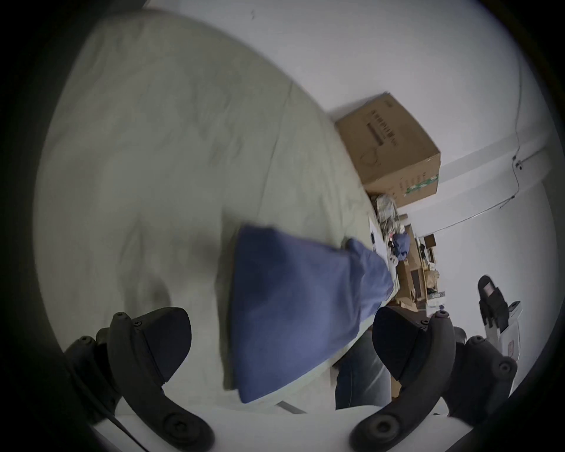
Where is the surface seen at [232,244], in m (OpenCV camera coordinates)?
(-0.046, 0.016, 0.150)

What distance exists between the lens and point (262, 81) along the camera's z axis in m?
0.354

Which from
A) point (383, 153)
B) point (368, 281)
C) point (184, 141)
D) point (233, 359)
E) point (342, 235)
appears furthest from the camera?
point (383, 153)

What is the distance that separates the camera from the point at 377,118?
0.812 m

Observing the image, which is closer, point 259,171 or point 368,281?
point 259,171

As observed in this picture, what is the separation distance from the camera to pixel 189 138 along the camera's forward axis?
0.480 ft

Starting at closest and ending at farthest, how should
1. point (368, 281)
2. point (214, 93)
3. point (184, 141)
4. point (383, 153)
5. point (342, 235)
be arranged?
point (184, 141) → point (214, 93) → point (368, 281) → point (342, 235) → point (383, 153)

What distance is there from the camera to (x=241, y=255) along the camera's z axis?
0.143 metres

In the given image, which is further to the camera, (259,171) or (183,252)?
(259,171)

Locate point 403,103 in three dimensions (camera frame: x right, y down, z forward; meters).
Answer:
(0.902, -0.921, 0.801)

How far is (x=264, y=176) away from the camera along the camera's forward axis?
0.218 metres

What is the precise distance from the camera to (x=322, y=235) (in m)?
0.282

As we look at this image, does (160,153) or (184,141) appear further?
(184,141)

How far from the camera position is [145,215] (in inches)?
3.85

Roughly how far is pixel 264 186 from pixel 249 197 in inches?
1.39

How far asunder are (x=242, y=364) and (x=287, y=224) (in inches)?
6.61

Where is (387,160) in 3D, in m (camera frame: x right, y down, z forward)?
(0.569, -0.361, 0.751)

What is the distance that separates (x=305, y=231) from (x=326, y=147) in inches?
16.44

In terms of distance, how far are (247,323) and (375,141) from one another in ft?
3.515

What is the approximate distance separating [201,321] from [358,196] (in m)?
0.668

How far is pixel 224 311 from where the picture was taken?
0.120m

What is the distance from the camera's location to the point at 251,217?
0.178m

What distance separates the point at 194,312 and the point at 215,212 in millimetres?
88
